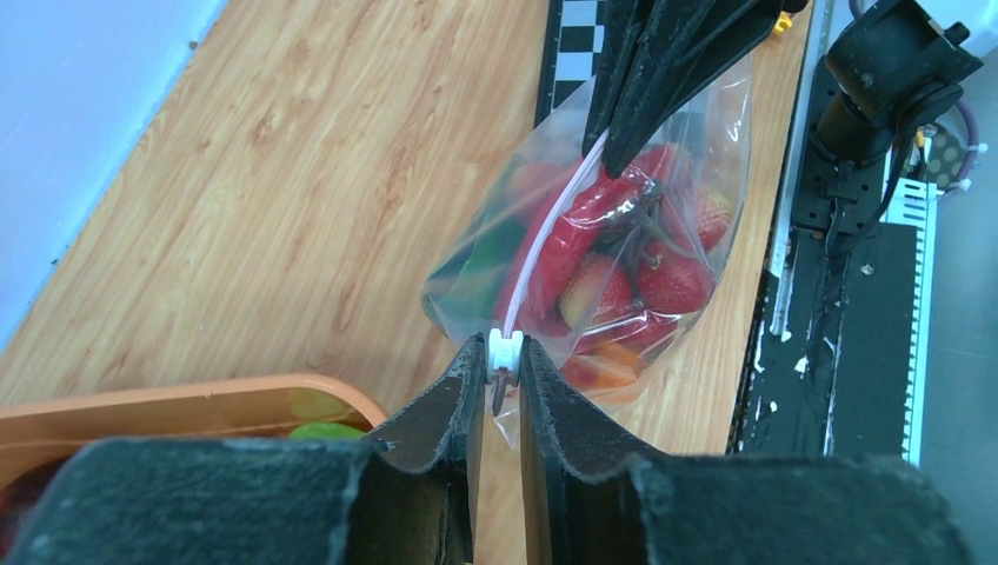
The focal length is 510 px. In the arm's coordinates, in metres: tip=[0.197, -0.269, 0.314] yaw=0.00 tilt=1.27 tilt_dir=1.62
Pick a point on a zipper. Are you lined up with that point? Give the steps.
Zipper: pixel (537, 244)
Where the gripper would land, going straight down: (562, 440)
Error right in the picture ≈ 0.011 m (measured in the arm's xy plane; from this camera angle, the point appears left of the landing spot)
Error up in the picture ≈ 0.031 m
Picture right, in the arm's axes = (cos(yaw), sin(yaw)) = (cos(0.00), sin(0.00)) = (1.000, 0.000)
Picture up, in the arm's axes = (-sin(yaw), cos(yaw)) = (0.000, 1.000)
Move = error right × picture right + error up × picture up = 0.011 × (1.000, 0.000) + 0.031 × (0.000, 1.000) = (0.011, 0.031) m
Target = tip + move = (0.197, -0.269) + (0.011, 0.031) = (0.208, -0.238) m
Length of the move = √(0.011² + 0.031²) = 0.033 m
Lined up (within 0.02 m)? 0.033 ≥ 0.02, so no
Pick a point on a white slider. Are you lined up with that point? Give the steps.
White slider: pixel (504, 350)
Where the gripper would land, going straight down: (562, 440)
Error right in the picture ≈ 0.002 m
Error up in the picture ≈ -0.004 m
Picture right, in the arm's axes = (cos(yaw), sin(yaw)) = (cos(0.00), sin(0.00)) = (1.000, 0.000)
Picture up, in the arm's axes = (-sin(yaw), cos(yaw)) = (0.000, 1.000)
Move = error right × picture right + error up × picture up = 0.002 × (1.000, 0.000) + (-0.004) × (0.000, 1.000) = (0.002, -0.004) m
Target = tip + move = (0.197, -0.269) + (0.002, -0.004) = (0.199, -0.273) m
Length of the move = √(0.002² + (-0.004)²) = 0.004 m
Lined up (within 0.02 m)? 0.004 < 0.02, so yes
